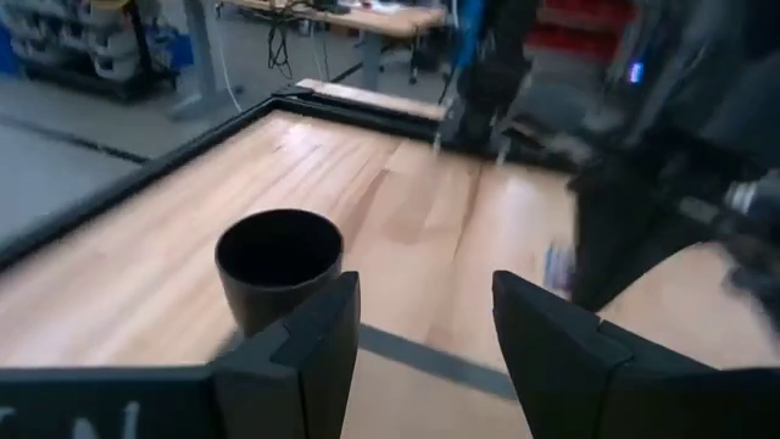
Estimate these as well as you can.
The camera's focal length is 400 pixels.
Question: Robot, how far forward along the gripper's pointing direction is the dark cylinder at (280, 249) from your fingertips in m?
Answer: 0.160

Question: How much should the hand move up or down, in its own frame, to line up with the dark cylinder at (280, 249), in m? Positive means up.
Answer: -0.058

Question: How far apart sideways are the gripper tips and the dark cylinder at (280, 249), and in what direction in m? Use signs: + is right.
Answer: -0.090

